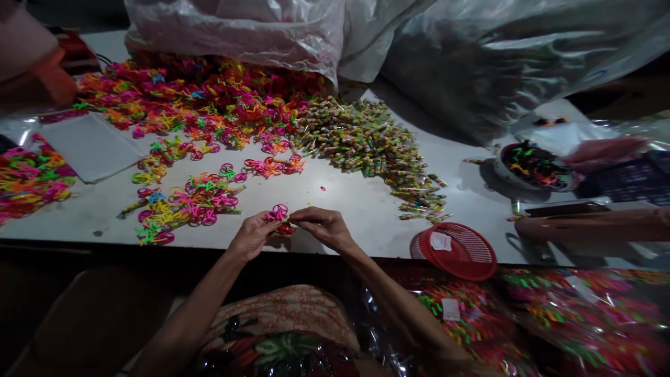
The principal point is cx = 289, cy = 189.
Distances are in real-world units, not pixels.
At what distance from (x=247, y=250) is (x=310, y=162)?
0.321 metres

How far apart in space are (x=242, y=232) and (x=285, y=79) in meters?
0.590

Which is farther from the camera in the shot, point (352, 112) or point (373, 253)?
point (352, 112)

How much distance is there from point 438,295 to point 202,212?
614 millimetres

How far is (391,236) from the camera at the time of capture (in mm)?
381

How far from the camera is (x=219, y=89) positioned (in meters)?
0.467

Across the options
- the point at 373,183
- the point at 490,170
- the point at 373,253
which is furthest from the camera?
the point at 490,170

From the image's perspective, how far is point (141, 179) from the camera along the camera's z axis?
386 mm

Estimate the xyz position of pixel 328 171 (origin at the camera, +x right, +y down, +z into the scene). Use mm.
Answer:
(104, -64, 447)

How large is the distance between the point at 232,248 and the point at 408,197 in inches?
17.51

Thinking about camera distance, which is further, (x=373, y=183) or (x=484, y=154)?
(x=484, y=154)

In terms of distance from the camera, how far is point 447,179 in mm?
486

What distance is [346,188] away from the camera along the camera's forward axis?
0.425 meters

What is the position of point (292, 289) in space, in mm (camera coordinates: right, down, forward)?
(7, 271, 338)

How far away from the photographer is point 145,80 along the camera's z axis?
502 mm

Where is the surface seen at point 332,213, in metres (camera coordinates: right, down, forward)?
(0.069, 0.052, 0.265)

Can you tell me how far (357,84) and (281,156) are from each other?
0.554 meters

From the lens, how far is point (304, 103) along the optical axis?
1.602 ft

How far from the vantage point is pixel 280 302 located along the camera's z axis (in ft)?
1.038

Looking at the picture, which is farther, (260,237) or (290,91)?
(290,91)

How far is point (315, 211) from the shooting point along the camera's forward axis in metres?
0.282

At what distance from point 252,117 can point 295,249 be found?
45.7 cm

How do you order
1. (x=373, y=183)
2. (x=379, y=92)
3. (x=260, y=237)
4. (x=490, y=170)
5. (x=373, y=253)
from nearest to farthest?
(x=260, y=237) → (x=373, y=253) → (x=373, y=183) → (x=490, y=170) → (x=379, y=92)
